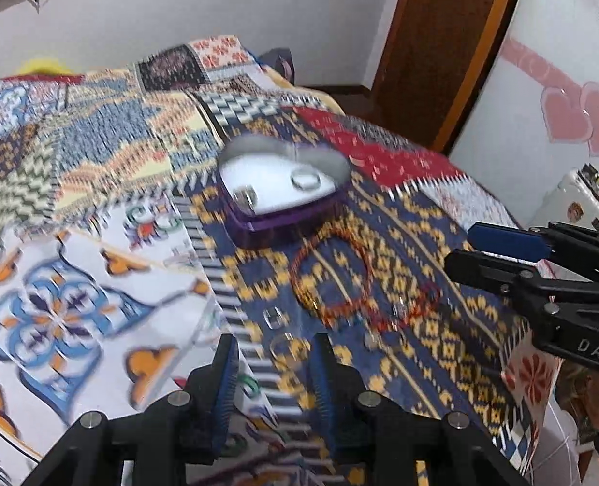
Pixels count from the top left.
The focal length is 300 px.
[request] From the camera's point of view, is point (373, 47) or point (474, 275) farther away?
(A) point (373, 47)
(B) point (474, 275)
[reply] A
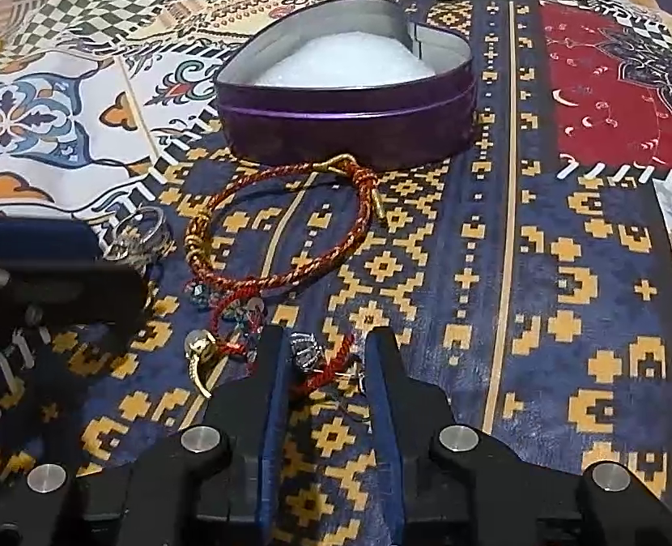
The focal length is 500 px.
[request] From the camera's point of view, is point (345, 305) or point (644, 138) farther away?
(A) point (345, 305)
(B) point (644, 138)
[reply] B
